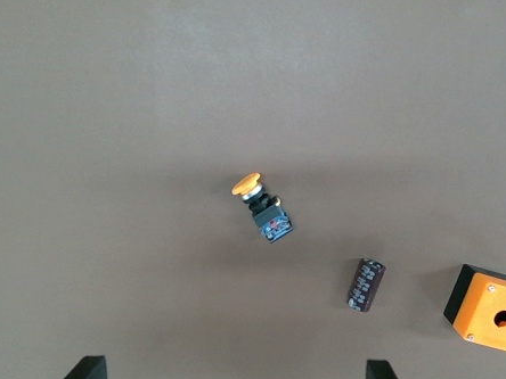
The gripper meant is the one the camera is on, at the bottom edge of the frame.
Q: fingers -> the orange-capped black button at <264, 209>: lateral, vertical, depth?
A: Right 0.9 cm, then up 1.8 cm, then forward 36.1 cm
